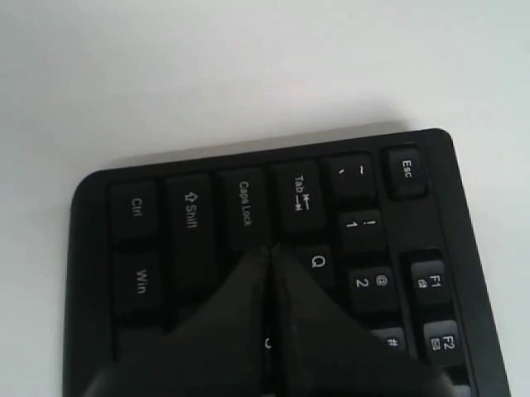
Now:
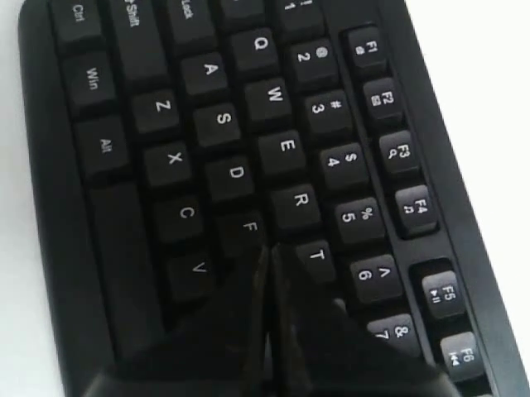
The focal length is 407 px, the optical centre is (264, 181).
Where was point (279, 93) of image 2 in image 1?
hidden
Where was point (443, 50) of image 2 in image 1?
[507, 269]
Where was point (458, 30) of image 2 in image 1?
[524, 248]
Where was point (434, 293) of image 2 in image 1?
out of view
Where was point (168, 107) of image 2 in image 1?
hidden
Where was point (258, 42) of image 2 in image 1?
[317, 261]
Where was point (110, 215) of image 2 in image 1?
out of view
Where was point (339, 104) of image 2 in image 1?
[398, 343]
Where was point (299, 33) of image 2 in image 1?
[361, 256]
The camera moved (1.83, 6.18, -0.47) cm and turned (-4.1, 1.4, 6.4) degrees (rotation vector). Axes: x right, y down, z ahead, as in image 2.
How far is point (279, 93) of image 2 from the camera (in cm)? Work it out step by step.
Match in image 1: hidden, so can't triangulate
Depth by eye ≈ 13.6 cm
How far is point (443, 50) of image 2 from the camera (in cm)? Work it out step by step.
Match in image 1: (507, 269)
Lens distortion: small
Corrected for the turn = (507, 269) rotated by (4.1, -1.4, -6.4) degrees = (498, 212)
Disparity in y = 212 - 50 = 162 px
Pixels from centre = 212 - 181 = 31 px
Depth = (focal length * move down - pixels from centre * move ahead) / disparity = (407 * 6.18 - 31 * (-0.47)) / 162 = (2515.26 - (-14.57)) / 162 = 2529.83 / 162 = 15.6 cm
